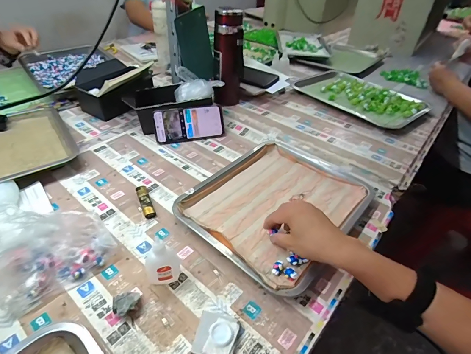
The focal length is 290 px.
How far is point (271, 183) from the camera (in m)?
0.527
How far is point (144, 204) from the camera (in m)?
0.526
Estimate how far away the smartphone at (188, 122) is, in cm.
70.1
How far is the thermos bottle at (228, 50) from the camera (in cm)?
74.7
